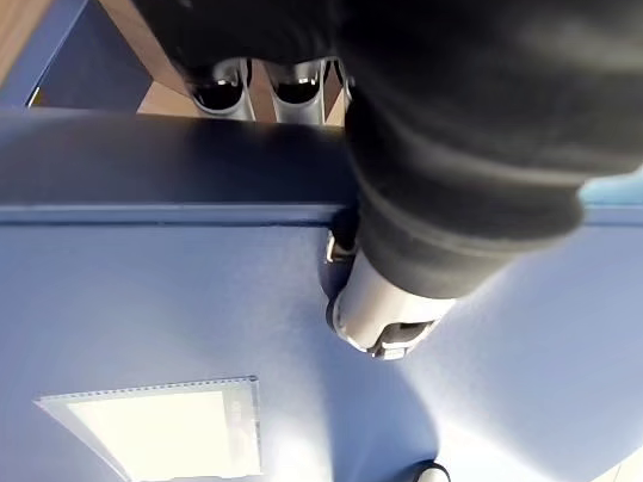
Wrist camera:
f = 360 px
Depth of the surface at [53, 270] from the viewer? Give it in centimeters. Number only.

9.6

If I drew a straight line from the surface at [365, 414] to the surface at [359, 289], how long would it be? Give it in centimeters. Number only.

9.8

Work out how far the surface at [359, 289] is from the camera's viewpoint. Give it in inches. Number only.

3.3

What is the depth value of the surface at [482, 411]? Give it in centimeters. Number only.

15.9

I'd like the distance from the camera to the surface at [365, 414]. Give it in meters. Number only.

0.157

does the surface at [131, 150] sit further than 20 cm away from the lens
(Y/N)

N.

